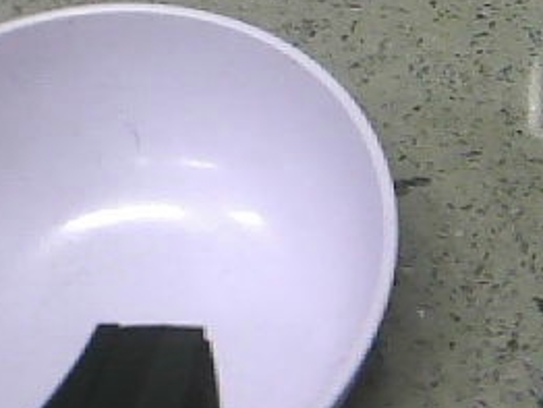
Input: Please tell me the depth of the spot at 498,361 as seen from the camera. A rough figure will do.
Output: ~26 cm
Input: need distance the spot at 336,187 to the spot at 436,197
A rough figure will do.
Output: ~6 cm
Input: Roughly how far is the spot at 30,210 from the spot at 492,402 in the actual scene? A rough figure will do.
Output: ~13 cm
